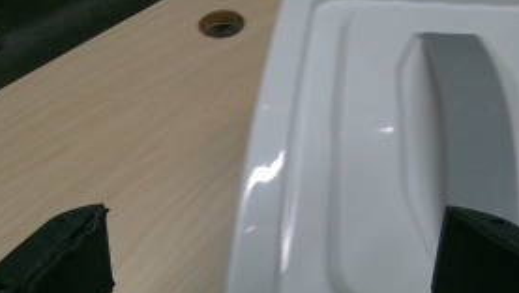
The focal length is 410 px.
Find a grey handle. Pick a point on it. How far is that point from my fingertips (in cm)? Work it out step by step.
Where the fingertips would meet: pixel (270, 233), depth: about 11.4 cm
Grey handle: pixel (471, 130), depth: about 15.7 cm
Forward = object depth - fingertip depth = 15.7 - 11.4 = 4.3 cm
Right of the fingertips: about 8.2 cm
Down from the fingertips: about -3.7 cm
Distance = sqrt(forward^2 + right^2 + down^2) = sqrt(4.3^2 + 8.2^2 + (-3.7)^2) = 10.0 cm
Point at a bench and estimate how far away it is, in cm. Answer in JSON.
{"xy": [72, 151], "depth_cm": 35.0}
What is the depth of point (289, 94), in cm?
18.2
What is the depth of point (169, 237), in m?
0.30
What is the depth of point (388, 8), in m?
0.21
